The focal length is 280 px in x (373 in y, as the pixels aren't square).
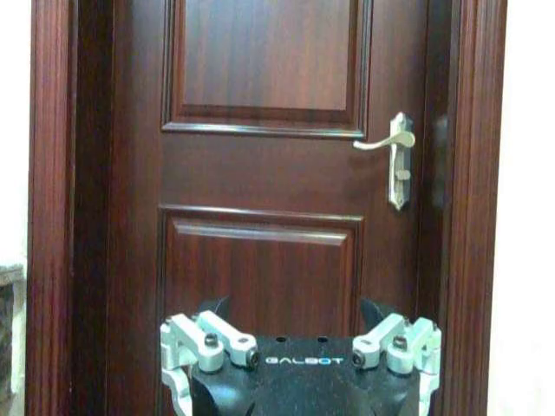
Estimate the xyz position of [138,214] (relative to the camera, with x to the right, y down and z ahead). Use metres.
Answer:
(-0.321, 0.006, 0.628)

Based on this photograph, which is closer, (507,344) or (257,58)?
(507,344)

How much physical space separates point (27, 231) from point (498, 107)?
33.69 inches

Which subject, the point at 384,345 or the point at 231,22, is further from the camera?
the point at 231,22

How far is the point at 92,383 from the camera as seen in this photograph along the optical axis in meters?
0.597

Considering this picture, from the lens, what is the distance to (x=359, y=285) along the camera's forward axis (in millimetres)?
600

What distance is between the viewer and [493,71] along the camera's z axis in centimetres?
46.5

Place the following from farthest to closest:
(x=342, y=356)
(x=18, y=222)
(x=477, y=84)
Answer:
(x=18, y=222) > (x=477, y=84) > (x=342, y=356)

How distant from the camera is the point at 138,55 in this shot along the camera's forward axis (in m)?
0.625

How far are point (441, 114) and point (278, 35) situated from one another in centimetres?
34.8

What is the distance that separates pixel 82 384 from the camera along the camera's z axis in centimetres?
57.5

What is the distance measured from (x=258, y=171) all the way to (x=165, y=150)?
0.694 ft

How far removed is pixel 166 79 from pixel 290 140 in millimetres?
292

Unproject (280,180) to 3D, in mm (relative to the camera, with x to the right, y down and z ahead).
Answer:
(-4, -49, 609)

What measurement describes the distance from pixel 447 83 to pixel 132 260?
2.274 feet

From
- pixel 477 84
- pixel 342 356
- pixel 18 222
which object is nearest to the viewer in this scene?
pixel 342 356

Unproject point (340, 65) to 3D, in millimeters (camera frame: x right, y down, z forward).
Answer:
(122, -231, 598)

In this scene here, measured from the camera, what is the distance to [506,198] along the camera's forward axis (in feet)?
1.587

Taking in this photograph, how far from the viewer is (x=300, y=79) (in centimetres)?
60.5

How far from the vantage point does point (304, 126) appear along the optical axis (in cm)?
60.4

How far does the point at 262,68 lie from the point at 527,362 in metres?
0.641

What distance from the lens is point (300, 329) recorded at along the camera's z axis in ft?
2.000

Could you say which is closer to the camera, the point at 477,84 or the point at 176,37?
the point at 477,84
